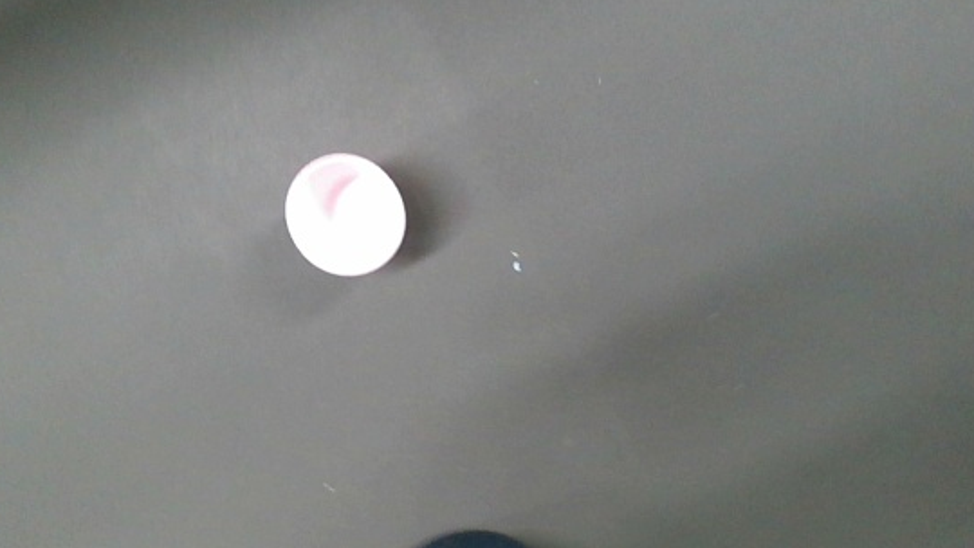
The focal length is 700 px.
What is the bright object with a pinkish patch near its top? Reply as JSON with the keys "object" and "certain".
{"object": "a white, round-topped object, possibly a lid or cup", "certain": false}
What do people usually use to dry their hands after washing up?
A towel
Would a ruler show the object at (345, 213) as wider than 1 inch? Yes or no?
Yes.
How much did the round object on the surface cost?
The photo can't show what it cost.
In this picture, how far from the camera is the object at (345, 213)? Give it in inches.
19.1
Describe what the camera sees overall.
The view looks down on a plain grey surface with a few tiny pale specks on it. A bright white round object with a pinkish patch sits left of centre, casting soft shadows. Part of a dark, curved shape shows at the bottom edge.
